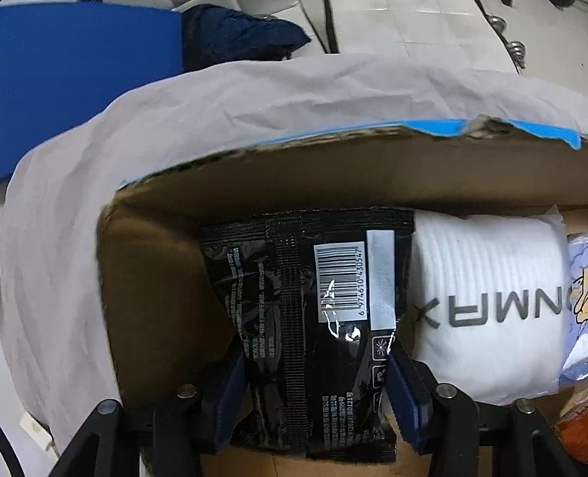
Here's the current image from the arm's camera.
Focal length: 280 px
**Between the white pillow-shaped pack at (486, 309) and the black foil snack packet at (311, 318), how far is it? Roughly is fine.**
Looks like 3 inches.

**What's the distance between the point at (302, 363) and the point at (253, 312)? Roughly is fine.**
approx 1 inch

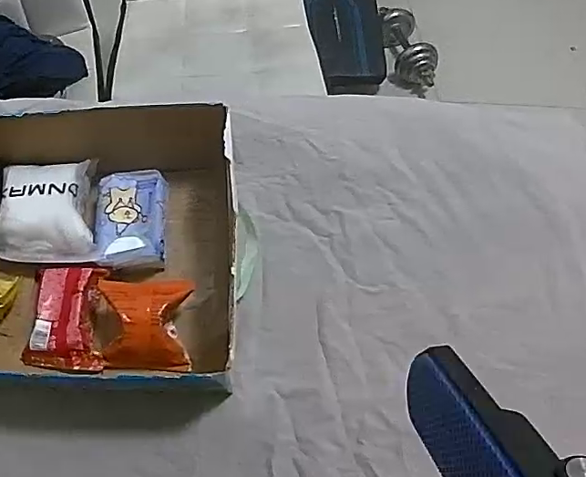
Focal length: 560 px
**Between the point at (356, 307) and the grey-sheeted table at (406, 225), how far is it? Roughly is fine.**
Looks like 4 inches.

**What's the distance between the point at (216, 125) and the point at (492, 184)? Roughly is fine.**
approx 13 inches

